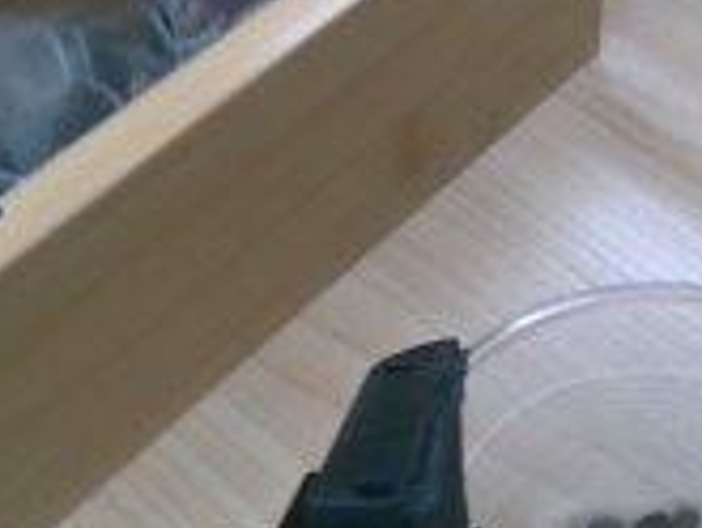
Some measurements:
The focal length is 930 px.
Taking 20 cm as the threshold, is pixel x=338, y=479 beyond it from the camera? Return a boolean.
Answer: false
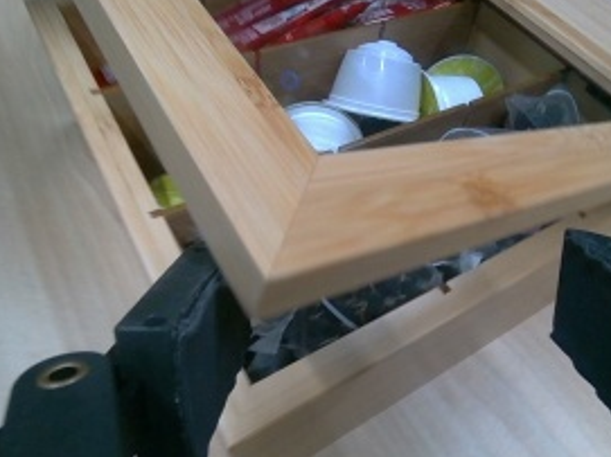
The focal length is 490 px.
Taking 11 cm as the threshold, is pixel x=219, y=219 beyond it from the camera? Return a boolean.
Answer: false
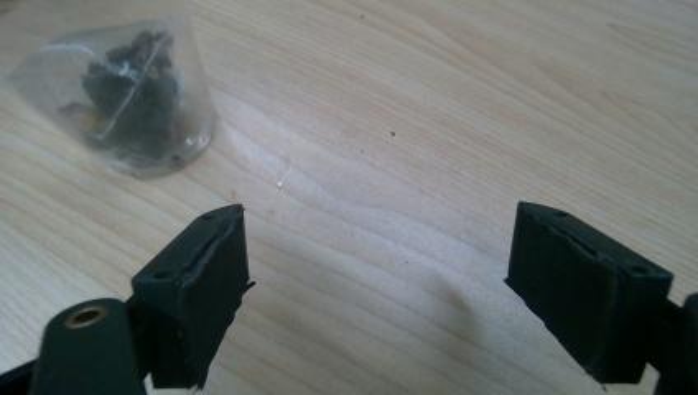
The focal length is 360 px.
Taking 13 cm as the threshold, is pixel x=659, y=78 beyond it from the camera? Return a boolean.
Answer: true
